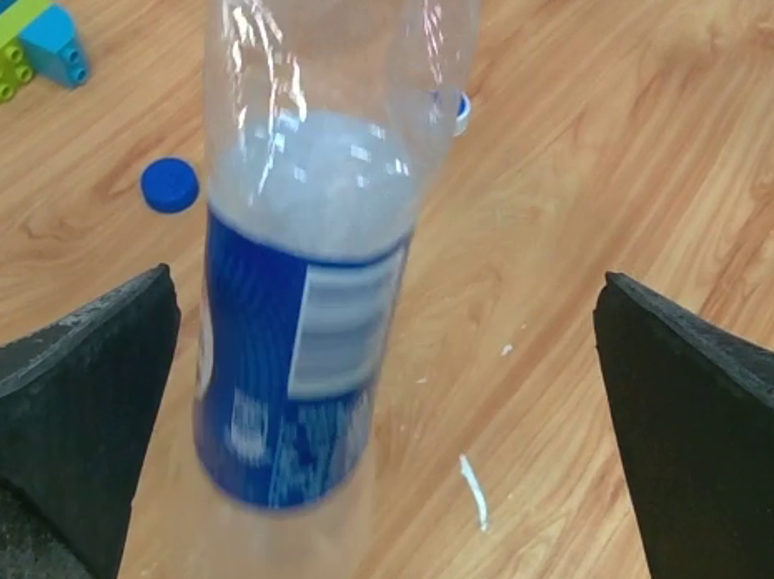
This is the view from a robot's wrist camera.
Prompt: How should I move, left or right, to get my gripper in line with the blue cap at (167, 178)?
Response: left

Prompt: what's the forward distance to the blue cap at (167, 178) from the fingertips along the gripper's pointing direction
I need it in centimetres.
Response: 17.4

